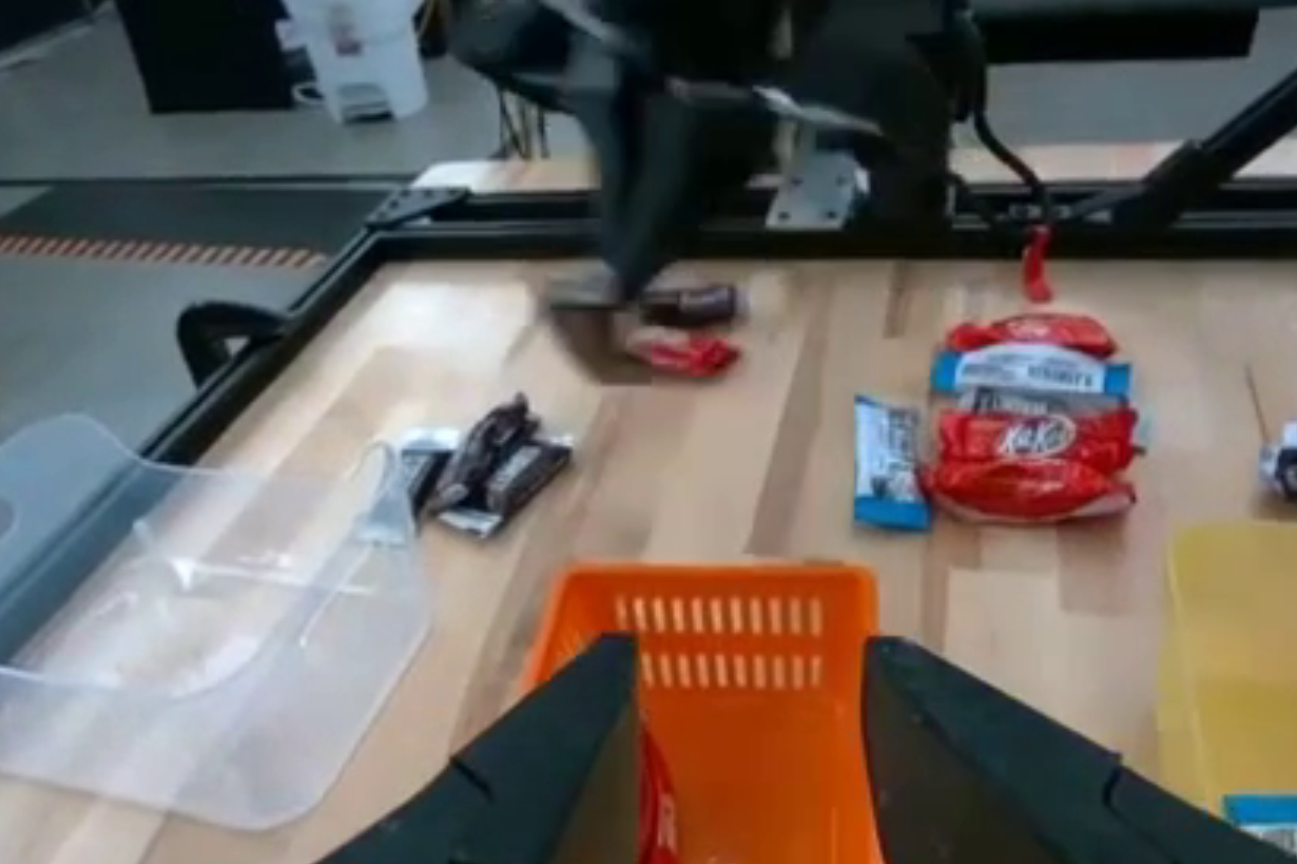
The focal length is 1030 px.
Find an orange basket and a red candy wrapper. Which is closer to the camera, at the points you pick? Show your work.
Orange basket: at (754, 631), depth ≈ 37.2 cm
Red candy wrapper: at (985, 438), depth ≈ 47.4 cm
Depths: 37.2 < 47.4
Closer: orange basket
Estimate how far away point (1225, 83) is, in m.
0.851
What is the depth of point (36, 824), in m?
0.385
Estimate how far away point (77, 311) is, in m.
3.043
